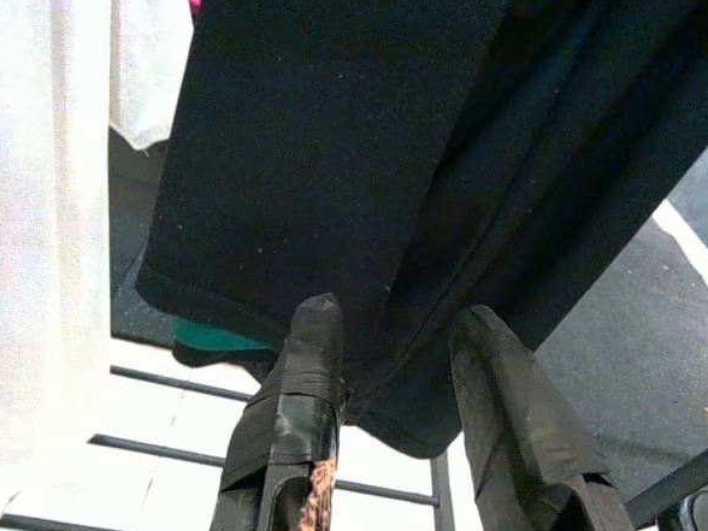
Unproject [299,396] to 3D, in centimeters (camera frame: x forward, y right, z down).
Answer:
(6.8, -0.8, 1.9)

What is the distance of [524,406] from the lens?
0.226ft

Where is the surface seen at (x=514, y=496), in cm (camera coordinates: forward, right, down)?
(6.5, 2.2, 3.1)

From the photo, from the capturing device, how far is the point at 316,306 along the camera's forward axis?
9.6 centimetres

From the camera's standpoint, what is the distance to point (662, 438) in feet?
3.00

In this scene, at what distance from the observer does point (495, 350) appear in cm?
8.0

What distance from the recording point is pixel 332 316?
0.303ft

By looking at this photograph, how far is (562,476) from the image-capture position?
60 mm

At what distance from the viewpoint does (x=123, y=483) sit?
0.64 metres

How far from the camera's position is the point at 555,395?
0.237ft

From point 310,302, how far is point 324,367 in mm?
26

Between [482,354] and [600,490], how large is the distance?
0.03 m

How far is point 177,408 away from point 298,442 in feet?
2.43

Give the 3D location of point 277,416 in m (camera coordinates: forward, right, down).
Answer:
(0.065, -0.010, 0.020)

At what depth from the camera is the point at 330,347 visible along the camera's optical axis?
0.08 m
